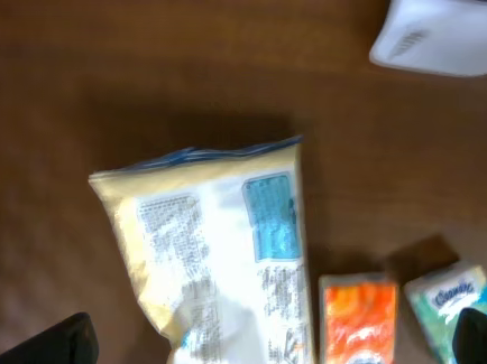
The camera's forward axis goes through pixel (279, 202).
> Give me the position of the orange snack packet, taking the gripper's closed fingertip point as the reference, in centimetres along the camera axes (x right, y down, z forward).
(5.8, 3.3, 16.2)
